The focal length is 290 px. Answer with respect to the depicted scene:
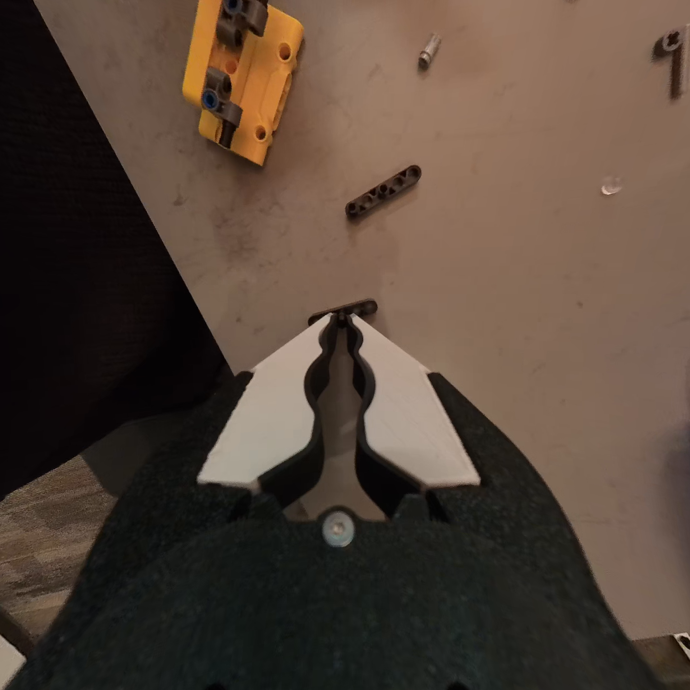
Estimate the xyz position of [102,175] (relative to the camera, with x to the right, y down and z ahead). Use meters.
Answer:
(-0.131, -0.092, 0.156)

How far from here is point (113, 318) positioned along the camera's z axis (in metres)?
0.18

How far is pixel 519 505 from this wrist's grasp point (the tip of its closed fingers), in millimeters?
110

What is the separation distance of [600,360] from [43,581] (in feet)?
7.95

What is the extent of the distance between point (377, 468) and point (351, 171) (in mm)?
138

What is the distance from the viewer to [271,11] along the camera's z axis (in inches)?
4.76

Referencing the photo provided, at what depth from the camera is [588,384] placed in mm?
169

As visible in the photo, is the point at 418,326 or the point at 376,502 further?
the point at 418,326

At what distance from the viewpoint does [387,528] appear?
0.05m

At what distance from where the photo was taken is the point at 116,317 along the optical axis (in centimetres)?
17.9

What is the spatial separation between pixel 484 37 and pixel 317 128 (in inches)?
3.14

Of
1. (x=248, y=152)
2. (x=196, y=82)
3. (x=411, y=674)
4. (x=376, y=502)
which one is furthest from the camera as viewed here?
(x=248, y=152)

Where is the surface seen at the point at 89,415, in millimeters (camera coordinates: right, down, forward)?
(-175, 49, 199)

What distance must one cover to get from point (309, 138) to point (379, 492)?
0.510ft

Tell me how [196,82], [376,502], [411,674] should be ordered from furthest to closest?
[196,82], [376,502], [411,674]

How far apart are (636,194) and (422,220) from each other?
0.330 feet

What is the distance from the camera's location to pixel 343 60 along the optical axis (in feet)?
0.43

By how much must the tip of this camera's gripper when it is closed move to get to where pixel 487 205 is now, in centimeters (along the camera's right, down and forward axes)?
(7.1, -5.5, -0.8)

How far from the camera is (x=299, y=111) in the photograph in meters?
0.14

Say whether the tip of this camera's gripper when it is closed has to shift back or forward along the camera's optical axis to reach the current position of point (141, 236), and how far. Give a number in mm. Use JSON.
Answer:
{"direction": "forward", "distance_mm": 20}

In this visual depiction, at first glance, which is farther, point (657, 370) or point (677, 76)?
point (657, 370)

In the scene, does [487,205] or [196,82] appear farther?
[487,205]

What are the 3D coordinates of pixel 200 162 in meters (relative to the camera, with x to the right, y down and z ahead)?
(-0.073, -0.093, 0.147)

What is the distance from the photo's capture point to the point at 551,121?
5.20 inches

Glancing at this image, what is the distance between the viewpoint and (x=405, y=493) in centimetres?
6.8

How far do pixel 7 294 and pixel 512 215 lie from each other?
253mm

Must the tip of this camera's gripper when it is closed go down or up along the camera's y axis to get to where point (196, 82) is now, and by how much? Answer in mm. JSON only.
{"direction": "up", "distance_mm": 91}
